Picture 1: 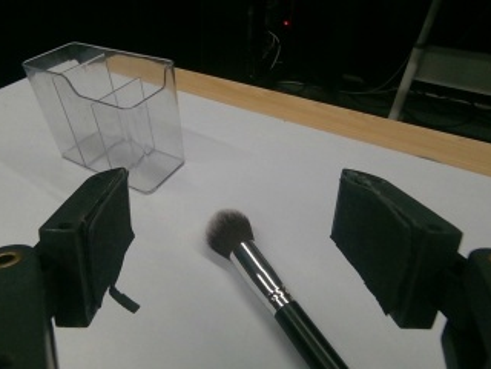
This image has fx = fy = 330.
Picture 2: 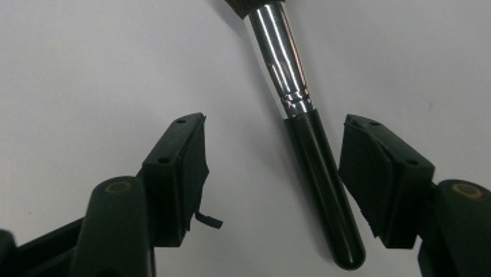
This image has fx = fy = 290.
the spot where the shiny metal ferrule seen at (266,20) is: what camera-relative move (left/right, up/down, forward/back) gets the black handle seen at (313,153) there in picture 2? Left 2.2 centimeters, up 5.8 centimeters, back 0.6 centimeters.
